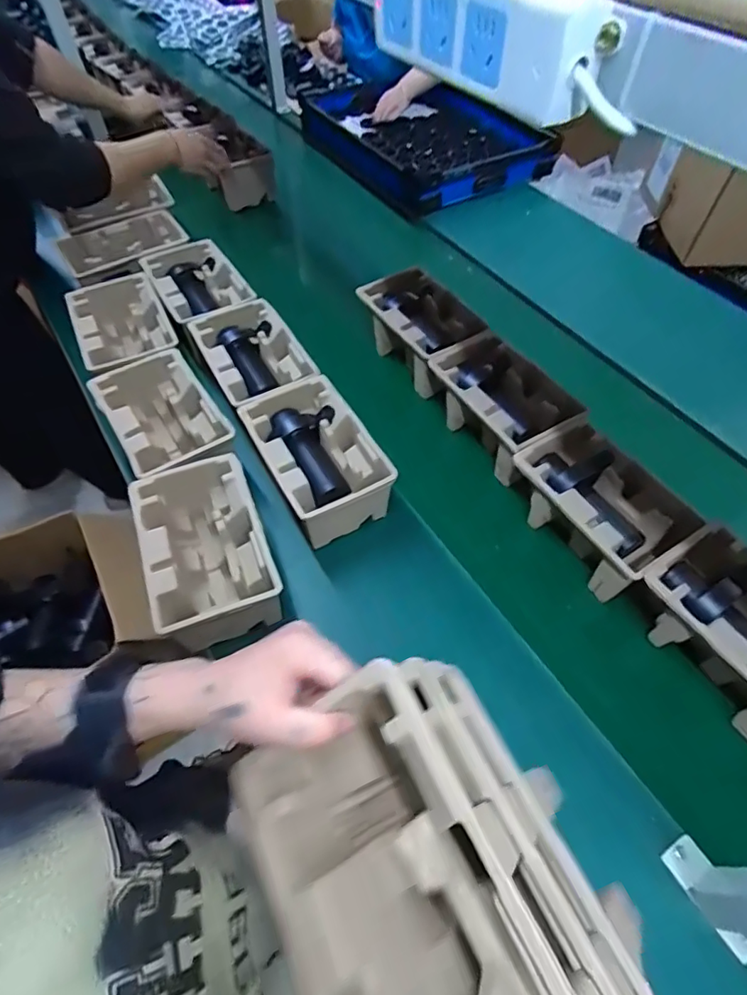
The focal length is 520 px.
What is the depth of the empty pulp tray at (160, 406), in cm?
79.7
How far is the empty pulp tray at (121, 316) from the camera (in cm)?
91.0
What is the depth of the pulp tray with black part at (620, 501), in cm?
72.3
